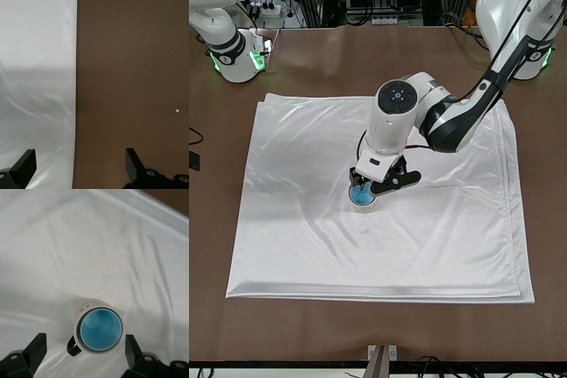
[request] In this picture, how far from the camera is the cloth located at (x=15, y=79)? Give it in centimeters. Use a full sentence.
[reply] The cloth located at (x=15, y=79) has a depth from the camera of 42.4 centimetres.
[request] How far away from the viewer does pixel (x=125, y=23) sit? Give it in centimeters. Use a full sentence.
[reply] The depth of pixel (x=125, y=23) is 39.1 centimetres.
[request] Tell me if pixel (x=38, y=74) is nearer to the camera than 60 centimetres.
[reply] yes
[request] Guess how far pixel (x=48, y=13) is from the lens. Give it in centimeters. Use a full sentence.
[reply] Along the camera's viewing axis, pixel (x=48, y=13) is 38.2 centimetres out.
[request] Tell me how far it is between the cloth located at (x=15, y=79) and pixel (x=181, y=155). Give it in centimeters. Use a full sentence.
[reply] A string stretched from the cloth located at (x=15, y=79) to pixel (x=181, y=155) would measure 56.3 centimetres.
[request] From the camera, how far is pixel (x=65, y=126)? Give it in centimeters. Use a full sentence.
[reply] The z-distance from the camera to pixel (x=65, y=126) is 46.2 centimetres.
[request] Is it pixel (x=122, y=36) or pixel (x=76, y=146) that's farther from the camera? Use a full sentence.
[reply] As for pixel (x=122, y=36) and pixel (x=76, y=146), the farther away is pixel (x=76, y=146).
